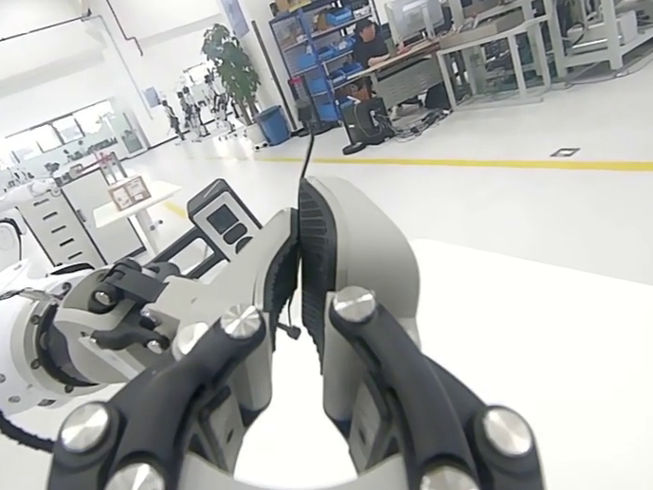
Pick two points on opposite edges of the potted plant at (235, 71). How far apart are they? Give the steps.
Actual span ≈ 118.7 cm
Edges: (210, 28), (258, 110)
Span in pixels = √((258 − 210)² + (110 − 28)²) = 95 px
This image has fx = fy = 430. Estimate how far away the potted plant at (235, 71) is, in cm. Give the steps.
Distance = focal length × actual span ÷ span in pixels = 430 × 118.7 ÷ 95 = 537.3 cm
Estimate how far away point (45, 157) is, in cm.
633.9
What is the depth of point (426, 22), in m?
4.146
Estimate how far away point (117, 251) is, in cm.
346.7
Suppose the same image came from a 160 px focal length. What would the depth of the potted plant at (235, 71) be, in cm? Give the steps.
Distance = focal length × actual span ÷ span in pixels = 160 × 118.7 ÷ 95 = 199.9 cm
